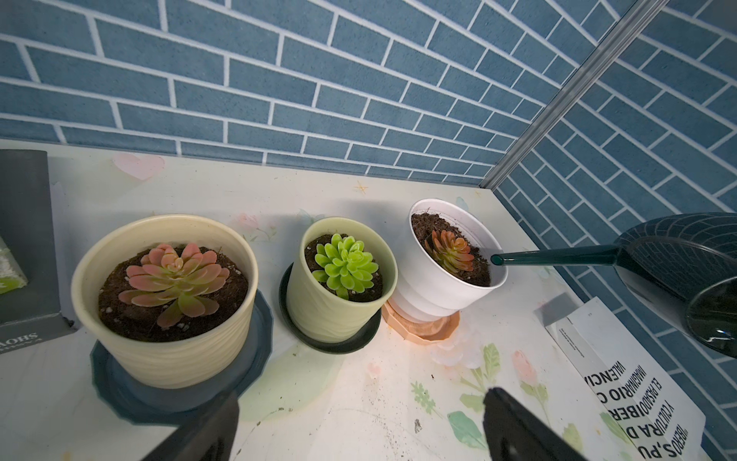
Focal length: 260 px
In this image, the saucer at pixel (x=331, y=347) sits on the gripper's left.
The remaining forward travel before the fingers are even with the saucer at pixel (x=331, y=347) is 142 mm.
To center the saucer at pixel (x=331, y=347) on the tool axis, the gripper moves 32 mm to the left and 131 mm down.
